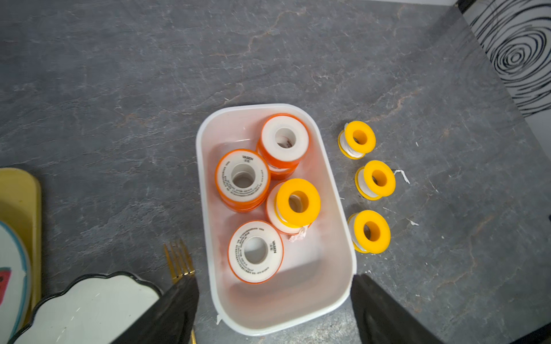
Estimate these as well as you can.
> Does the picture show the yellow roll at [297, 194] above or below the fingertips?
Above.
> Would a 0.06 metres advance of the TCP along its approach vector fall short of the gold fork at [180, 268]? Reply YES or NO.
YES.
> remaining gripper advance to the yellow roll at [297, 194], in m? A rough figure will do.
0.16
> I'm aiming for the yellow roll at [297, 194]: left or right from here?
right
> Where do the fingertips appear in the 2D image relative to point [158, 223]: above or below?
Below.
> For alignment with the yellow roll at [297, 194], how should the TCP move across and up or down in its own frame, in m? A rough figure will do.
right: 0.03; down: 0.05
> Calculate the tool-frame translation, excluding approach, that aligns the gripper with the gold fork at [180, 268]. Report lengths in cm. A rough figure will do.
left: 12; down: 12
